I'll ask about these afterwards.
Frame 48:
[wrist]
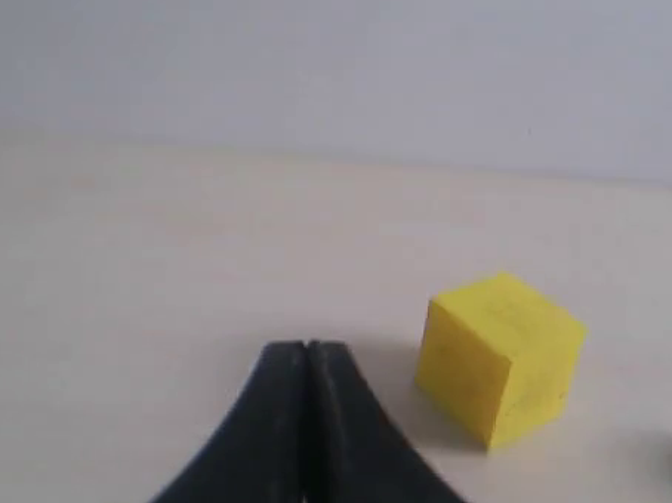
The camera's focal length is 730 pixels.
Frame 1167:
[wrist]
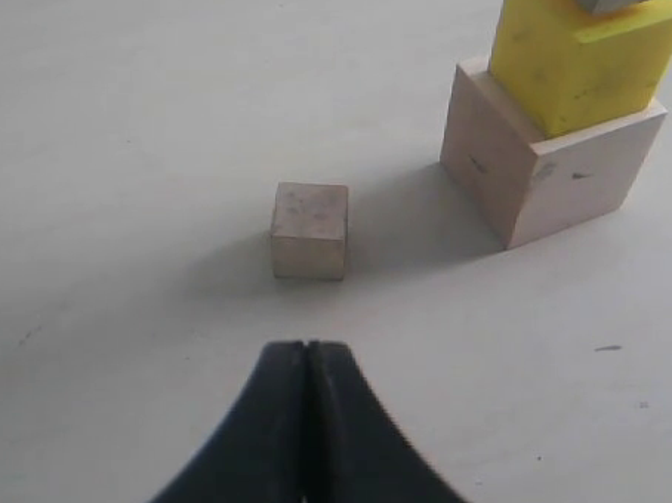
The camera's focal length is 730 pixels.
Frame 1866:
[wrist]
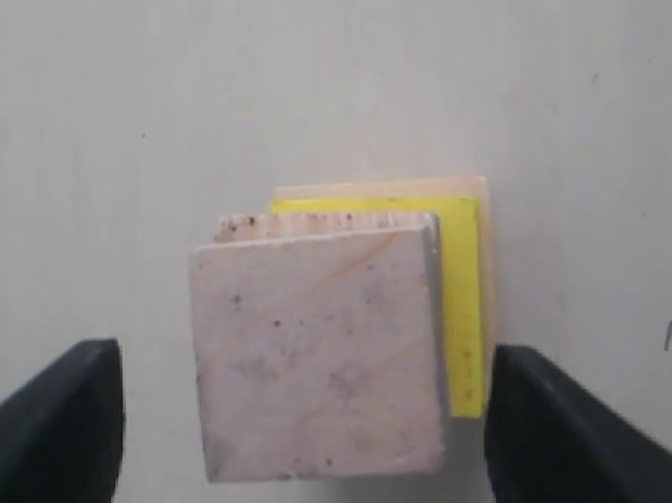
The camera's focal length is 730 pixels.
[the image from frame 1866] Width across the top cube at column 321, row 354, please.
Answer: 4.1 centimetres
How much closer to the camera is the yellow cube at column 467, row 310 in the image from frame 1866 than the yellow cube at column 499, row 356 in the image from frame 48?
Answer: 16.7 centimetres
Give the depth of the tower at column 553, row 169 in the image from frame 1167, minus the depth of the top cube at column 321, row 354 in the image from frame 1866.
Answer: 25.8 centimetres
